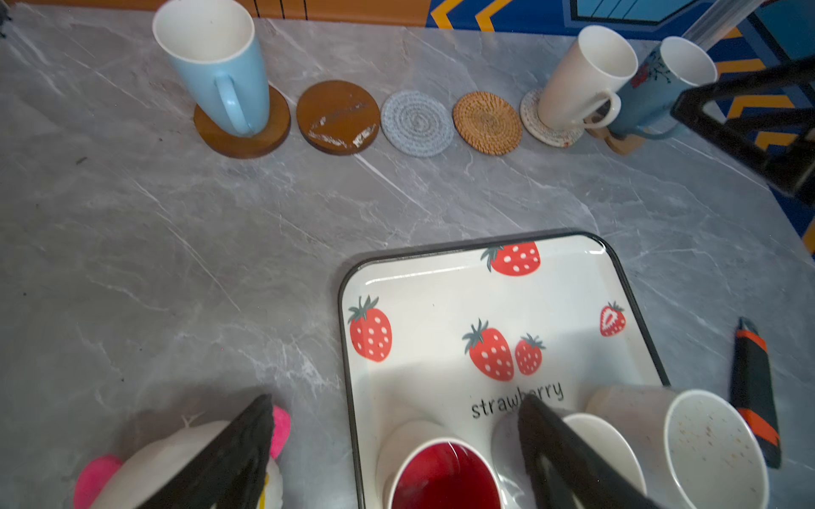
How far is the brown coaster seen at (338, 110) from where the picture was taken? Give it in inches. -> About 14.9 inches.
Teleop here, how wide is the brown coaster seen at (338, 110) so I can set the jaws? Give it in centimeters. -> My estimate is 10.7 centimeters.
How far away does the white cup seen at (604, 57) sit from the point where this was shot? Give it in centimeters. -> Approximately 38.5 centimeters.
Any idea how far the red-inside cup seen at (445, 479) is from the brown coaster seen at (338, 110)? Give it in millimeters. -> ~407 millimeters
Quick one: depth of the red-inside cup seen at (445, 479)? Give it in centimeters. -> The depth is 26.1 centimeters.
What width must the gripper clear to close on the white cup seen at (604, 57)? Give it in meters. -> About 0.089 meters.
